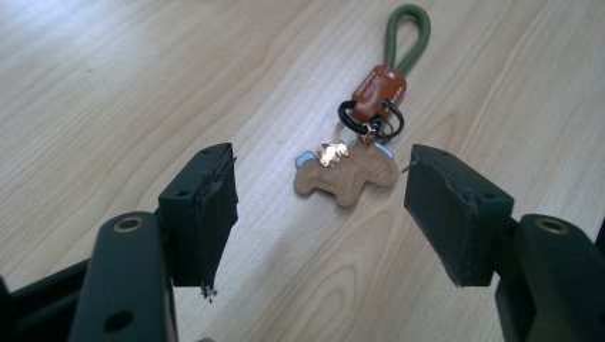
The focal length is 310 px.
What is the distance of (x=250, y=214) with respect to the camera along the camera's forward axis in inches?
6.81

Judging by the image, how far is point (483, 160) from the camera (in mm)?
187

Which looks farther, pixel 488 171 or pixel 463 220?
pixel 488 171

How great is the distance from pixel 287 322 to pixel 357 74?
0.515 ft

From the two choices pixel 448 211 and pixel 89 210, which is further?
pixel 89 210

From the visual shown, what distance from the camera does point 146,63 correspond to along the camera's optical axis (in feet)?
0.682

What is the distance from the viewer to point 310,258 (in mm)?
165

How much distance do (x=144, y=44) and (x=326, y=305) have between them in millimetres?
206

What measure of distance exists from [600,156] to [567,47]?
8.5 centimetres

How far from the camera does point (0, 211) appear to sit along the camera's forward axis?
0.563 ft

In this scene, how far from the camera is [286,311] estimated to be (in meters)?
0.155

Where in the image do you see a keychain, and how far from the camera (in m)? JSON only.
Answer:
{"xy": [348, 177], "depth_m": 0.176}

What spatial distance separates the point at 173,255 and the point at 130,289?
2.3 centimetres

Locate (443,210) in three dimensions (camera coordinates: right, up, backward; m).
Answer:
(0.040, -0.011, -0.088)

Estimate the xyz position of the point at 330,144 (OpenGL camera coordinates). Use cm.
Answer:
(1.6, 1.6, -18.3)

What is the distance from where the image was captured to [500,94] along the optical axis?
0.672 feet

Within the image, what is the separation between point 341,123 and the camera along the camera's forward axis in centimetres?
19.5

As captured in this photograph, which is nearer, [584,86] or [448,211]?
[448,211]
